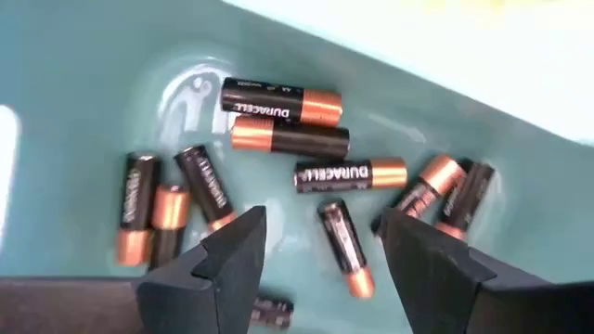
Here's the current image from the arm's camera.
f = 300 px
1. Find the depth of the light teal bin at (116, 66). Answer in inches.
4.0 in
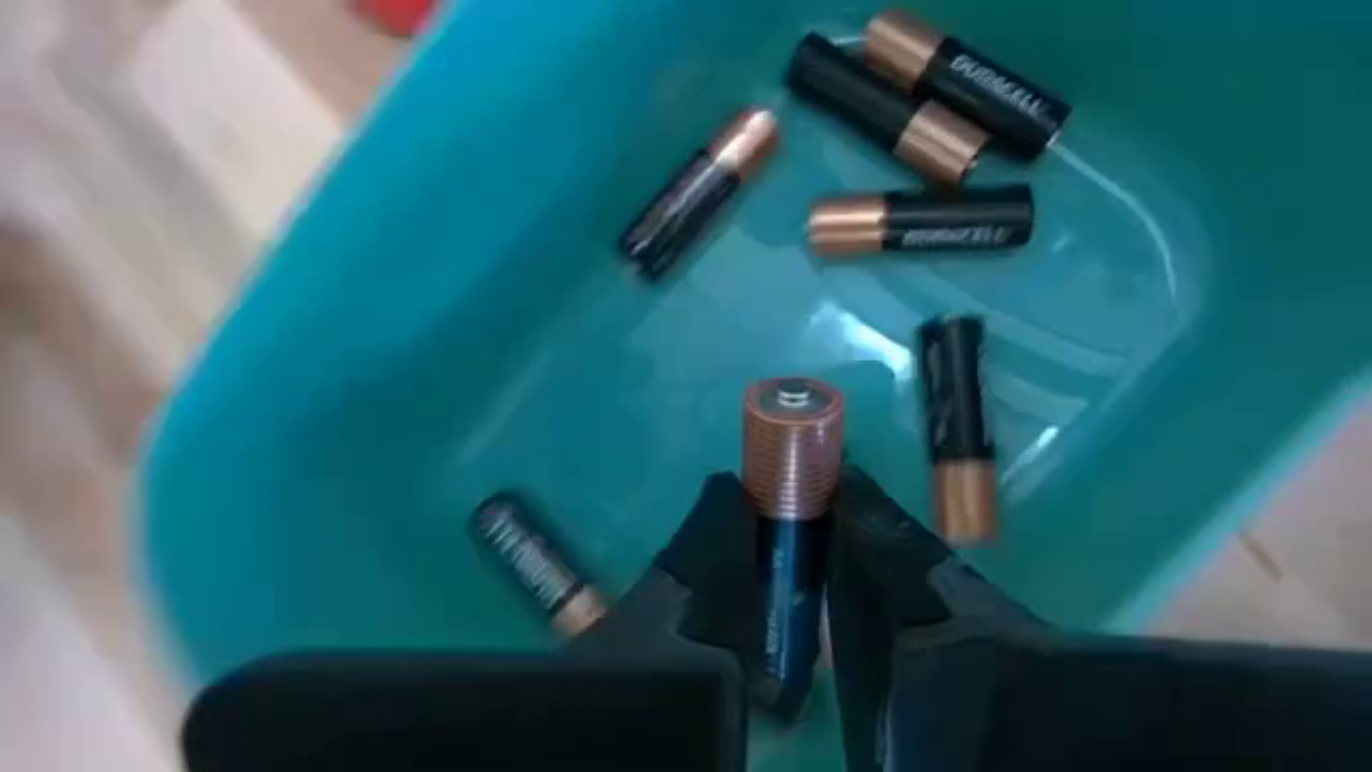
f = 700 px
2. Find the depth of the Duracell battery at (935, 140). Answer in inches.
6.1 in
